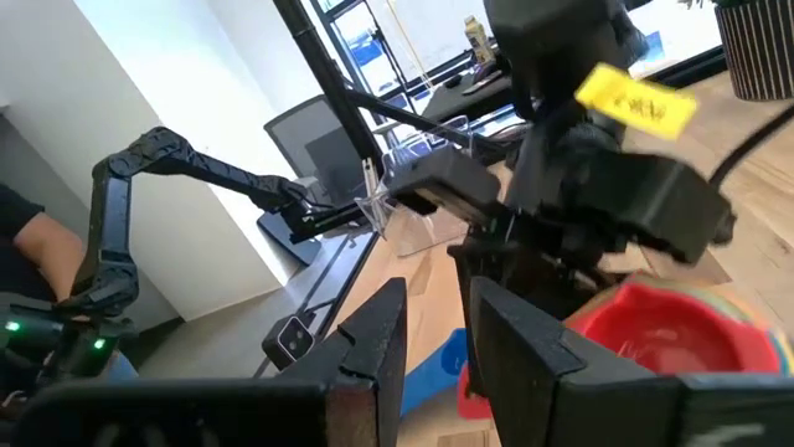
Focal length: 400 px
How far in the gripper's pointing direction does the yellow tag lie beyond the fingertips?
0.079 meters.
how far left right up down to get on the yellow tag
Right: 0.087 meters; up: 0.045 meters.
